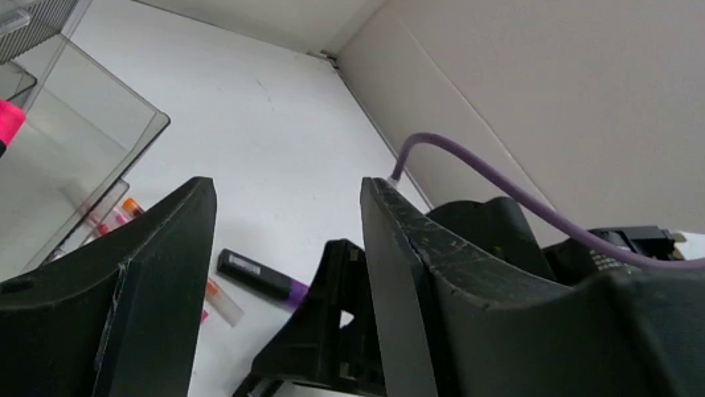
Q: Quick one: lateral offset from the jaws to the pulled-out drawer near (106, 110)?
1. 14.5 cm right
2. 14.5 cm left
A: 2. 14.5 cm left
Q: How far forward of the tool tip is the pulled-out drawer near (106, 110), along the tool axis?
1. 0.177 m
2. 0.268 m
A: 1. 0.177 m
